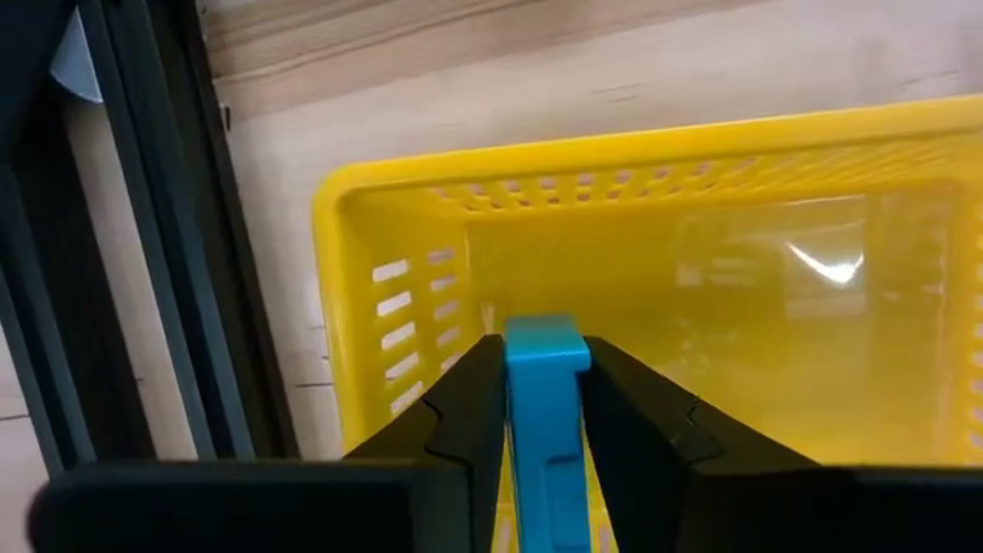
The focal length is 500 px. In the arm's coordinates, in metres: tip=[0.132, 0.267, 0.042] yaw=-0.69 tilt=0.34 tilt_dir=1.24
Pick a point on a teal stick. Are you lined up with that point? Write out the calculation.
Teal stick: at (547, 415)
Where the gripper would land: (541, 367)
Error right in the image ≈ 0.002 m
Error up in the image ≈ -0.007 m
Image right, in the arm's axes = (cos(yaw), sin(yaw)) = (cos(-0.69), sin(-0.69)) = (0.771, -0.637)
Image up, in the arm's axes = (-sin(yaw), cos(yaw)) = (0.637, 0.771)
Move = error right × image right + error up × image up = 0.002 × (0.771, -0.637) + (-0.007) × (0.637, 0.771) = (-0.003, -0.007) m
New position = tip + move = (0.132, 0.267) + (-0.003, -0.007) = (0.129, 0.260) m
Distance to move = √((-0.003)² + (-0.007)²) = 0.008 m
Lined up (within 0.02 m)? 0.008 < 0.02, so yes
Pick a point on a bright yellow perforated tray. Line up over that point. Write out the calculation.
Bright yellow perforated tray: at (645, 277)
Where the gripper would land: (541, 367)
Error right in the image ≈ 0.027 m
Error up in the image ≈ 0.019 m
Image right, in the arm's axes = (cos(yaw), sin(yaw)) = (cos(-0.69), sin(-0.69)) = (0.771, -0.637)
Image up, in the arm's axes = (-sin(yaw), cos(yaw)) = (0.637, 0.771)
Move = error right × image right + error up × image up = 0.027 × (0.771, -0.637) + 0.019 × (0.637, 0.771) = (0.033, -0.003) m
New position = tip + move = (0.132, 0.267) + (0.033, -0.003) = (0.165, 0.264) m
Distance to move = √(0.033² + (-0.003)²) = 0.033 m
Lined up already (within 0.02 m)? 0.033 ≥ 0.02, so no
